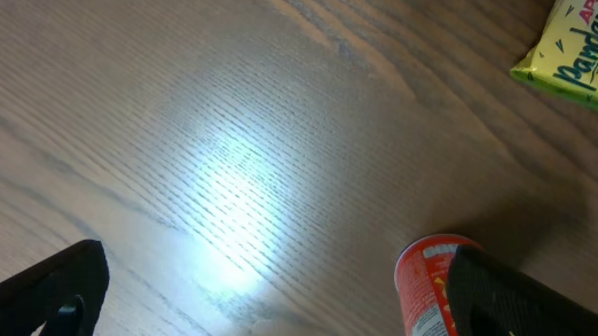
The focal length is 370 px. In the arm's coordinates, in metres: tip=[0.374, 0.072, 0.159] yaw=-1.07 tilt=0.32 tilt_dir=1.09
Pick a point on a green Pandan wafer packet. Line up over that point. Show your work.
Green Pandan wafer packet: pixel (587, 26)
Spot straight below the gripper: (317, 132)
Gap right in the picture ≈ 0.140 m
Gap up in the picture ≈ 0.069 m
Picture right, in the arm's axes = (cos(yaw), sin(yaw)) = (cos(-1.07), sin(-1.07)) = (0.480, -0.877)
Picture up, in the arm's axes = (-sin(yaw), cos(yaw)) = (0.877, 0.480)
Move = gap right × picture right + gap up × picture up = 0.140 × (0.480, -0.877) + 0.069 × (0.877, 0.480) = (0.128, -0.090) m
New position = tip + move = (0.374, 0.072) + (0.128, -0.090) = (0.502, -0.018) m
Distance to move = √(0.128² + (-0.090)²) = 0.156 m
Lined up before the move (within 0.02 m)? 0.156 ≥ 0.02, so no
